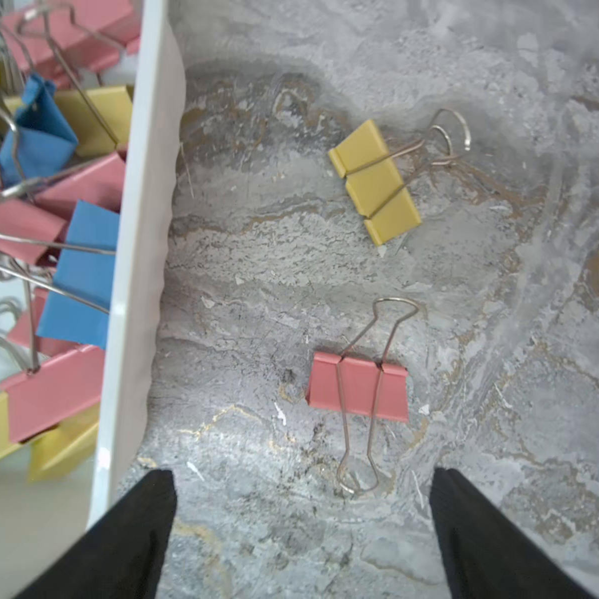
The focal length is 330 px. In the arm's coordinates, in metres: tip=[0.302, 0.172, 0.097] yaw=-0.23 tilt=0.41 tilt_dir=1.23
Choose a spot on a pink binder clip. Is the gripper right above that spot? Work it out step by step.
Pink binder clip: at (353, 385)
Where the gripper would land: (300, 385)
Error right in the image: about 0.027 m
Error up in the image: about 0.003 m
Image right, in the arm's axes = (cos(yaw), sin(yaw)) = (cos(-0.23), sin(-0.23)) = (0.974, -0.228)
Image up, in the arm's axes = (-sin(yaw), cos(yaw)) = (0.228, 0.974)
Move = error right * image right + error up * image up = 0.027 * (0.974, -0.228) + 0.003 * (0.228, 0.974) = (0.027, -0.003) m
Target = tip + move = (0.302, 0.172) + (0.027, -0.003) = (0.329, 0.169) m
Length of the move = sqrt(0.027^2 + (-0.003)^2) = 0.027 m
Lined up (within 0.02 m)? 0.027 >= 0.02, so no
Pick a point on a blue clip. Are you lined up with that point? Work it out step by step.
Blue clip: at (70, 321)
Where the gripper would land: (300, 385)
Error right in the image: about -0.091 m
Error up in the image: about 0.038 m
Image right, in the arm's axes = (cos(yaw), sin(yaw)) = (cos(-0.23), sin(-0.23)) = (0.974, -0.228)
Image up, in the arm's axes = (-sin(yaw), cos(yaw)) = (0.228, 0.974)
Move = error right * image right + error up * image up = -0.091 * (0.974, -0.228) + 0.038 * (0.228, 0.974) = (-0.080, 0.058) m
Target = tip + move = (0.302, 0.172) + (-0.080, 0.058) = (0.222, 0.230) m
Length of the move = sqrt((-0.080)^2 + 0.058^2) = 0.099 m
Lined up (within 0.02 m)? 0.099 >= 0.02, so no
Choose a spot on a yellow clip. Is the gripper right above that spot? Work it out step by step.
Yellow clip: at (110, 98)
Where the gripper would land: (300, 385)
Error right in the image: about -0.083 m
Error up in the image: about 0.126 m
Image right, in the arm's axes = (cos(yaw), sin(yaw)) = (cos(-0.23), sin(-0.23)) = (0.974, -0.228)
Image up, in the arm's axes = (-sin(yaw), cos(yaw)) = (0.228, 0.974)
Move = error right * image right + error up * image up = -0.083 * (0.974, -0.228) + 0.126 * (0.228, 0.974) = (-0.052, 0.142) m
Target = tip + move = (0.302, 0.172) + (-0.052, 0.142) = (0.250, 0.314) m
Length of the move = sqrt((-0.052)^2 + 0.142^2) = 0.151 m
Lined up (within 0.02 m)? 0.151 >= 0.02, so no
